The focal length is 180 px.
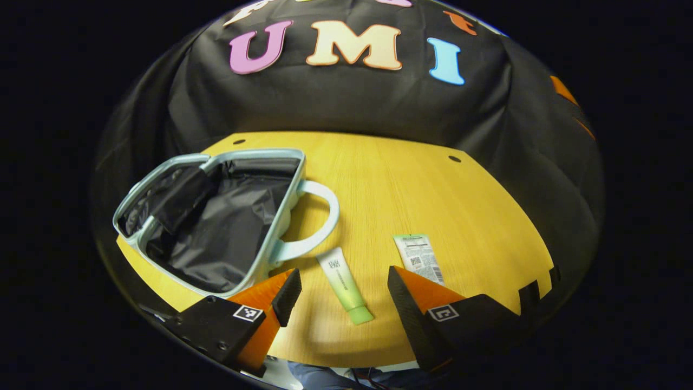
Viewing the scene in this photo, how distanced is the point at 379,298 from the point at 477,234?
0.746 feet

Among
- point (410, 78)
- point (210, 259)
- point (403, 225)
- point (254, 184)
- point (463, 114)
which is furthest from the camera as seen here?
point (463, 114)

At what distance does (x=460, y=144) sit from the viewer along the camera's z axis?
61.3 centimetres

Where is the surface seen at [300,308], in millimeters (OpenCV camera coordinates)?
(-51, 137, 152)

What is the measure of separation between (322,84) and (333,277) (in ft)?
2.112

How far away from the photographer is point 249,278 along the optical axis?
0.116m

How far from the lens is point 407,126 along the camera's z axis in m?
0.593

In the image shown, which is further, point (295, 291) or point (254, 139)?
point (254, 139)

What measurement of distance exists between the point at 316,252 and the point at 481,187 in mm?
472

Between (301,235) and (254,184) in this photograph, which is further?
(254,184)

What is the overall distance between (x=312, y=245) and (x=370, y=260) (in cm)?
8.3

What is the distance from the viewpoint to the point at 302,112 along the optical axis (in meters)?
0.567

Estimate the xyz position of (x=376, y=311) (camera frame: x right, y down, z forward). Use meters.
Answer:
(0.034, 0.142, 0.154)

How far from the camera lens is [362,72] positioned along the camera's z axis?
45.2 cm

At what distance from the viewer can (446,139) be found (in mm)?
608

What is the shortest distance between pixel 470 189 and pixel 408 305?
1.392 ft

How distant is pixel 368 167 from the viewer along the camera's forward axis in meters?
0.419

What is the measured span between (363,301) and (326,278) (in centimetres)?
5.3

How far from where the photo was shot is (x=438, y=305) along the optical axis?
0.070 m

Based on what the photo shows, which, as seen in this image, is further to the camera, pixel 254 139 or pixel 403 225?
pixel 254 139

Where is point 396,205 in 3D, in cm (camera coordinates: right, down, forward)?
(9.1, 1.2, 30.7)

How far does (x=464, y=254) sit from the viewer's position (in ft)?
0.709

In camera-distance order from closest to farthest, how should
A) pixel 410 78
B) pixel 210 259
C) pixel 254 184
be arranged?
1. pixel 210 259
2. pixel 254 184
3. pixel 410 78
